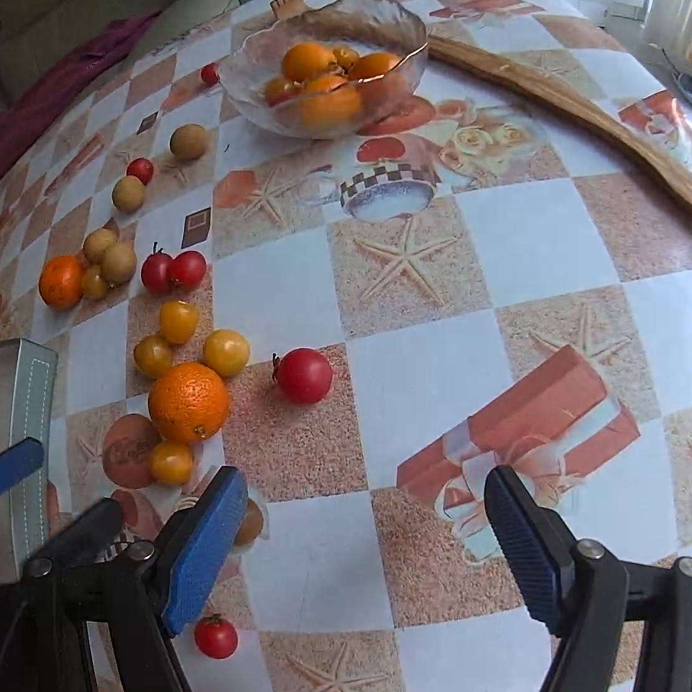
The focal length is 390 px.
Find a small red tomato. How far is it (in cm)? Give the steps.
Location: (302, 373)
Edges: (272, 375), (332, 375)
Size in pixels = 332 − 272 = 60 px
Actual size ≈ 2.4 cm
Depth = focal length × actual size / size in pixels = 390 × 2.4 / 60 = 15.6 cm
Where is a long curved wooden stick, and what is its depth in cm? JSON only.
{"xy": [545, 88], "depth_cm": 16.1}
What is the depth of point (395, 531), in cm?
14.5
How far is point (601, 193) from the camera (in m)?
0.154
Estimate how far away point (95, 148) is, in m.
0.264
